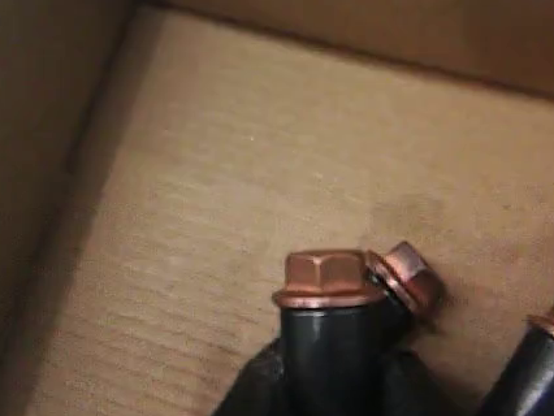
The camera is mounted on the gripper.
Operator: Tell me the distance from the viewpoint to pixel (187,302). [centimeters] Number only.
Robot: 16.5
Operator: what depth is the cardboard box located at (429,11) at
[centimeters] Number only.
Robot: 13.7
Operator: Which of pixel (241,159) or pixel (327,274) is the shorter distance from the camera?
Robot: pixel (327,274)
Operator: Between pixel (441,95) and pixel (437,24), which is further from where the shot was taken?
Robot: pixel (441,95)
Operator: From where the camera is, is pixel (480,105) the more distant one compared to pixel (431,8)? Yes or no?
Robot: yes
